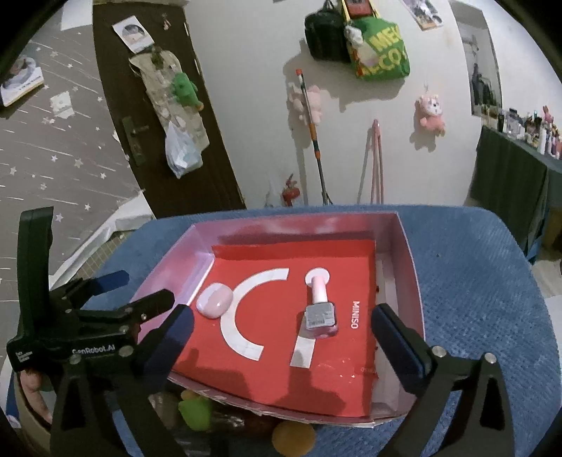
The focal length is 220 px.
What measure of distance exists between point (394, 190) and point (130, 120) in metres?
1.627

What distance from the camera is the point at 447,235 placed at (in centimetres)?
27.5

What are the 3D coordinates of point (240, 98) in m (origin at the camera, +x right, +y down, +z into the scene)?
(-0.272, -0.974, 1.182)

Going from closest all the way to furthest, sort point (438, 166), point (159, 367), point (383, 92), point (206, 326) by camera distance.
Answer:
point (159, 367) → point (206, 326) → point (383, 92) → point (438, 166)

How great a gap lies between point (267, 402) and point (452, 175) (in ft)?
5.269

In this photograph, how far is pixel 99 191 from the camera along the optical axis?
1.955 feet

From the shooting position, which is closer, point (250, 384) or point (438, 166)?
point (250, 384)

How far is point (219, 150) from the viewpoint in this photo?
4.580ft

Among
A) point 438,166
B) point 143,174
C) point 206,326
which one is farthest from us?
point 438,166

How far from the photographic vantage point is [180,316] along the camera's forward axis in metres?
0.092

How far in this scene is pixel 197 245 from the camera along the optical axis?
0.355 m

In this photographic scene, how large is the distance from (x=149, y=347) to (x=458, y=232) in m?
0.408

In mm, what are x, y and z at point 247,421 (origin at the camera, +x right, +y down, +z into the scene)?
(-30, 156, 140)

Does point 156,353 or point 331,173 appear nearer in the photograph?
point 156,353

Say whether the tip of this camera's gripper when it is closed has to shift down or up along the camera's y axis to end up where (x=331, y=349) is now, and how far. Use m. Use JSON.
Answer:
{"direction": "down", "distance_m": 0.072}

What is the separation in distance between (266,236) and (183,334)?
0.778ft

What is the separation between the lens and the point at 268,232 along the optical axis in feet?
1.031

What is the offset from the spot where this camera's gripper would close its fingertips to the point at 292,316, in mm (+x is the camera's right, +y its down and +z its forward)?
(12, 49, 118)

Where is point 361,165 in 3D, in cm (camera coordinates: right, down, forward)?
(52.4, -51.7, 128.1)

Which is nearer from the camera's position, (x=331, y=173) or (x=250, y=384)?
(x=250, y=384)

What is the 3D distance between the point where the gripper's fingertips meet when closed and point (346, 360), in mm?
115

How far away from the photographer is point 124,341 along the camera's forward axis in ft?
0.318

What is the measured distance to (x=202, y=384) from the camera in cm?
18.9

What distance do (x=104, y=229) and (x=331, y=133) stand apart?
1324 millimetres

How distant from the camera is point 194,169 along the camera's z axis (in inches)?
42.37

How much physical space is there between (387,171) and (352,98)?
52.2 centimetres

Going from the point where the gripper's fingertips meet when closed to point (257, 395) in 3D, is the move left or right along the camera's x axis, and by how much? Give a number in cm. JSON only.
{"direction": "left", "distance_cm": 2.4}
